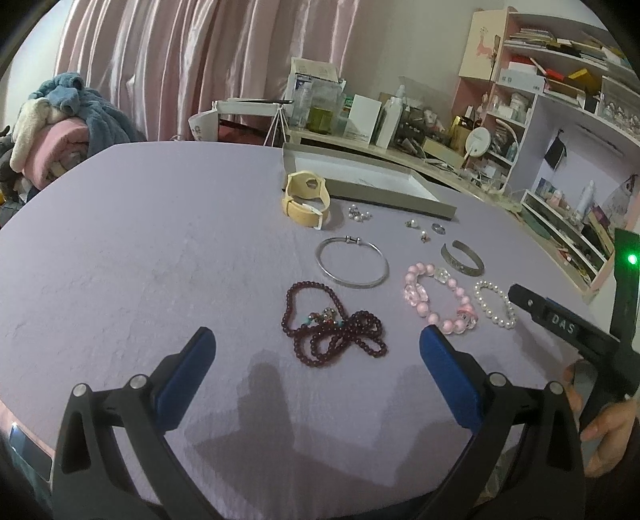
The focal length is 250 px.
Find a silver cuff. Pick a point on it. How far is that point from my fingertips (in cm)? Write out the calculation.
Where the fingertips would meet: at (318, 325), depth ~ 13.1 cm
Silver cuff: at (347, 239), depth ~ 25.4 cm
Forward = object depth - fingertip depth = 25.4 - 13.1 = 12.3 cm
Right of the fingertips ~ 3.0 cm
Down from the fingertips ~ -5.8 cm
Total distance = sqrt(forward**2 + right**2 + down**2) = sqrt(12.3**2 + 3.0**2 + (-5.8)**2) = 13.9 cm
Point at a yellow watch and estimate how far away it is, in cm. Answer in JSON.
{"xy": [303, 185], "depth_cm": 29.8}
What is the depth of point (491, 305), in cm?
22.5
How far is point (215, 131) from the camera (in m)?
0.642
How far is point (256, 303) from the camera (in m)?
0.169
